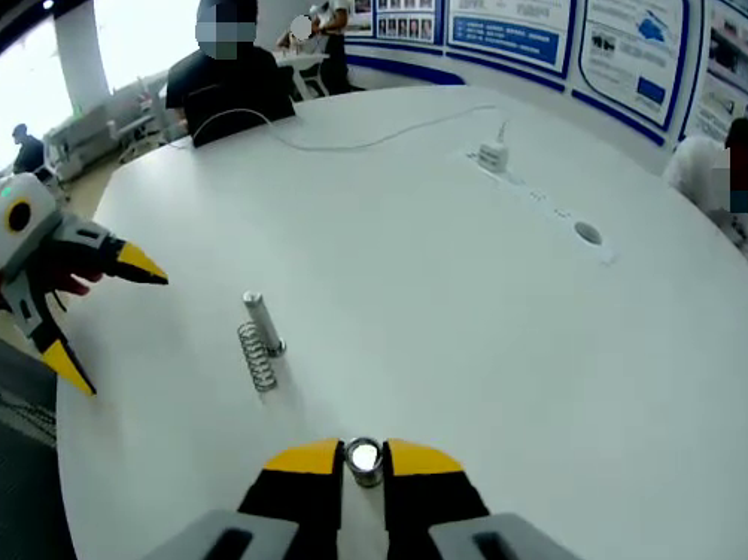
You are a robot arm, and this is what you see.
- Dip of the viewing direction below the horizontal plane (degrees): 47°
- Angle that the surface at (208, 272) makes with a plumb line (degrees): 90°
